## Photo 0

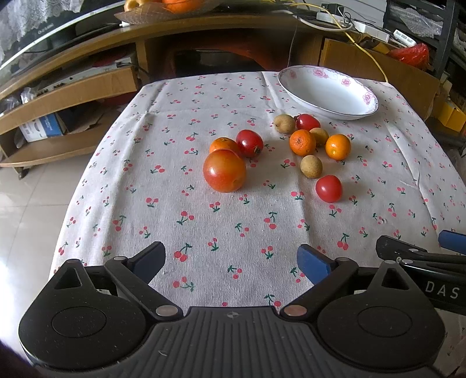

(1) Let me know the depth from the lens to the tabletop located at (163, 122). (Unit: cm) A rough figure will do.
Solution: 31 centimeters
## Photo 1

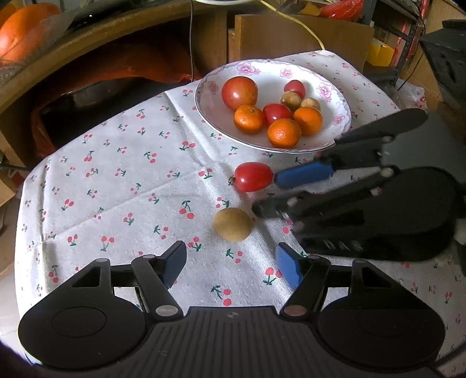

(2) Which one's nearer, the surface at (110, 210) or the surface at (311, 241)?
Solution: the surface at (311, 241)
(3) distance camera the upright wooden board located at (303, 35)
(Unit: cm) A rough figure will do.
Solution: 31 centimeters
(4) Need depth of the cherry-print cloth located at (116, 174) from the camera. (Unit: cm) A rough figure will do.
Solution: 22 centimeters
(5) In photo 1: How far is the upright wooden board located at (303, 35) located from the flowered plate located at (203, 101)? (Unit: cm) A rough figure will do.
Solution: 28 centimeters
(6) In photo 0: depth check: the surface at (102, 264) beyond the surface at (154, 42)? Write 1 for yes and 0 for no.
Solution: 0
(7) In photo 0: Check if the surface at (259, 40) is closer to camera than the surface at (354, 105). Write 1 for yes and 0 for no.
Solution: 0
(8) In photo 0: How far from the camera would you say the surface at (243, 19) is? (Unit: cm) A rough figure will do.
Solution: 34 centimeters
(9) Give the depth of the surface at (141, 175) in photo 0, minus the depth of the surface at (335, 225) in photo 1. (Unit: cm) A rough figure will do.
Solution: 15 centimeters
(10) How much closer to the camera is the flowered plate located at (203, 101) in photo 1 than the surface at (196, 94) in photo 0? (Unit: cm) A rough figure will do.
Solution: 13 centimeters
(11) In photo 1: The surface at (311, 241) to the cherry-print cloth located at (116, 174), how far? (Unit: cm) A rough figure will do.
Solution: 21 centimeters
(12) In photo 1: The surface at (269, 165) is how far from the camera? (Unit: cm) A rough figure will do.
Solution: 22 centimeters
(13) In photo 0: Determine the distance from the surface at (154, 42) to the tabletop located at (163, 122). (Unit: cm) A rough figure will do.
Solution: 27 centimeters
